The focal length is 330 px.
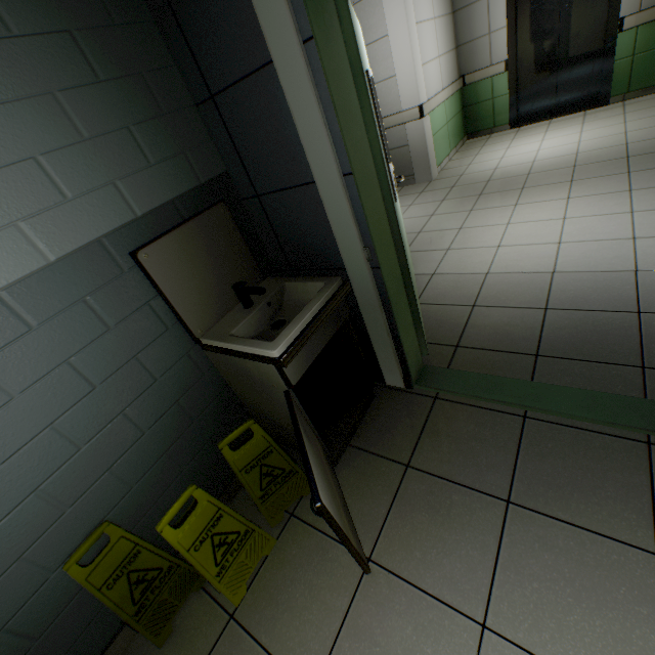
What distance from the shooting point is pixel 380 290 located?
184 centimetres

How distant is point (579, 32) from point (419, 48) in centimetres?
290

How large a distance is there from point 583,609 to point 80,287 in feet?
7.53

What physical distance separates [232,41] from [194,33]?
21 centimetres

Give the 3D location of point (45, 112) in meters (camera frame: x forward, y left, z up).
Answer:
(1.22, 1.05, 0.80)

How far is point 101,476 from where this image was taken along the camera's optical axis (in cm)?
147

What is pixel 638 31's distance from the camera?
495 cm

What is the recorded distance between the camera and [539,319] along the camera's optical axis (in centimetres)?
235

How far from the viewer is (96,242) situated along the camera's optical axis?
1383mm

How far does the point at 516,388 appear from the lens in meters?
1.95

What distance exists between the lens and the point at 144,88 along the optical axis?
1.48 m

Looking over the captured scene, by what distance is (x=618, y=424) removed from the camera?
161cm

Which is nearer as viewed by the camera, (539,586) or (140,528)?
(539,586)

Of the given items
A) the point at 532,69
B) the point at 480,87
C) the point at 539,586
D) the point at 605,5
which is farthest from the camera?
the point at 480,87

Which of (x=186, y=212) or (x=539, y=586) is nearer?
(x=539, y=586)

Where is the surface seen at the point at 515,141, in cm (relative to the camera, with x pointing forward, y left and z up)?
(577, -331, 327)

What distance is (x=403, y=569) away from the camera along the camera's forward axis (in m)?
1.47

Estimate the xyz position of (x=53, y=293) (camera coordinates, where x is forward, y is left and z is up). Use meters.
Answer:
(1.28, 1.07, 0.13)

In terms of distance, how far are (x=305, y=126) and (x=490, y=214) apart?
3248 millimetres

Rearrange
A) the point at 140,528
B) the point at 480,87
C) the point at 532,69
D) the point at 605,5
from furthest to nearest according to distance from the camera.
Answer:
the point at 480,87 → the point at 532,69 → the point at 605,5 → the point at 140,528

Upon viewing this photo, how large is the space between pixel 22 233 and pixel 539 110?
26.4 feet

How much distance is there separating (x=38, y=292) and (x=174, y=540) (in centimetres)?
114

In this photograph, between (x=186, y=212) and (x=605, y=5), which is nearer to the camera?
(x=186, y=212)
